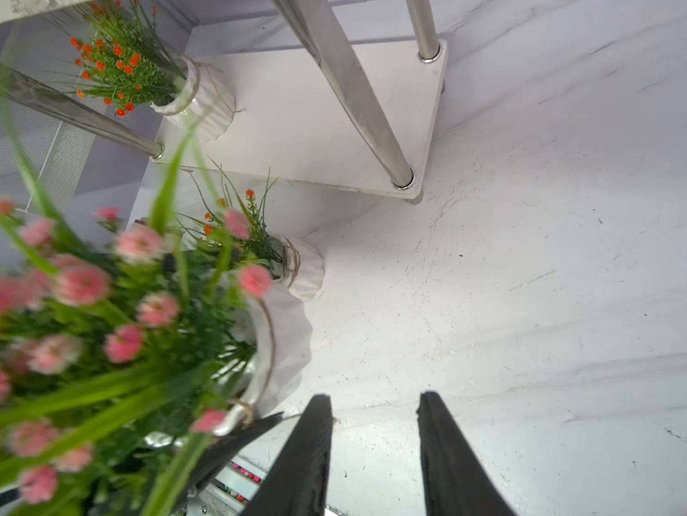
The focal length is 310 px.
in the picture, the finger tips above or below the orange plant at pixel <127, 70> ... below
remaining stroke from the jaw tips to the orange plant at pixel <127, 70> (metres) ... 0.33
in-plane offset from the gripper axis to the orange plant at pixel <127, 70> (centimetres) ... 28 to the left, 9 up
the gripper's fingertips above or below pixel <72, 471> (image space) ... above
